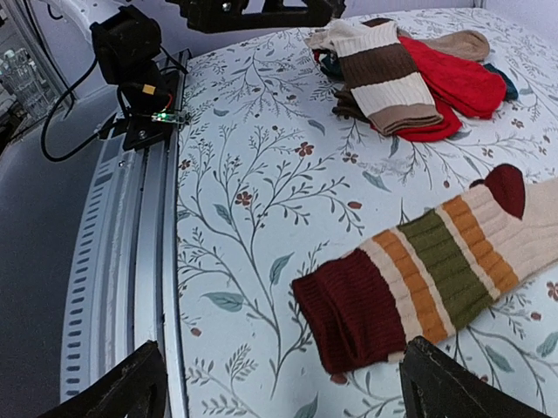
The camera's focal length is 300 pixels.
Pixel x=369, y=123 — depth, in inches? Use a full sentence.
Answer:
The depth of pixel x=369, y=123 is 11.4 inches.
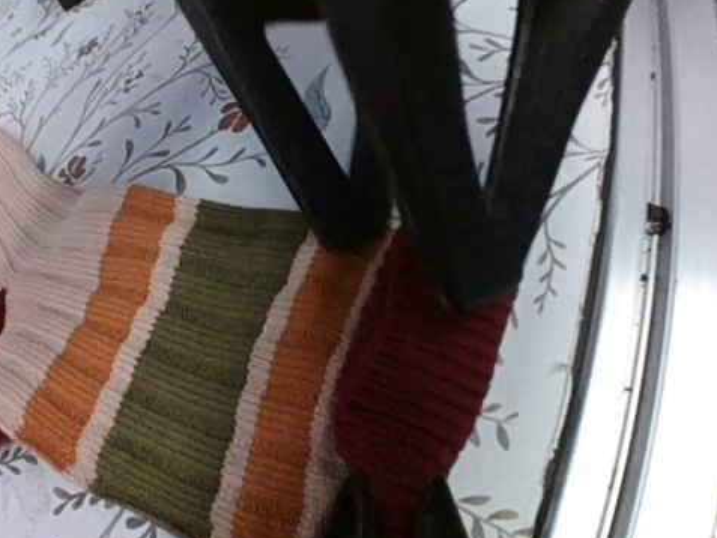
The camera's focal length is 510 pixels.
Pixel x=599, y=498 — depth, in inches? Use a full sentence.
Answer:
The depth of pixel x=599, y=498 is 3.8 inches.
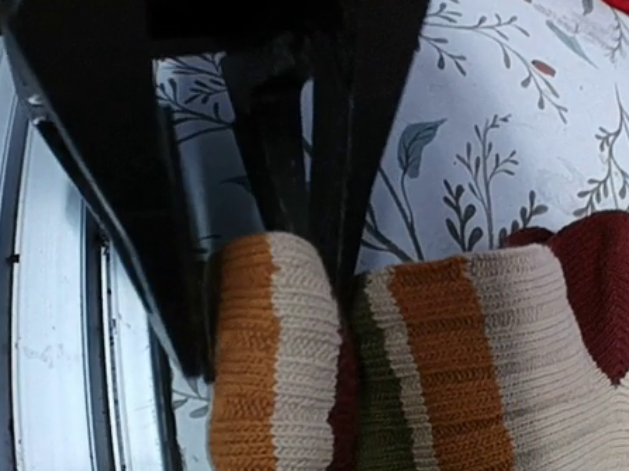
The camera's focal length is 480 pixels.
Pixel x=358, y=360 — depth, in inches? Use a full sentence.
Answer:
The depth of pixel x=358, y=360 is 4.1 inches.
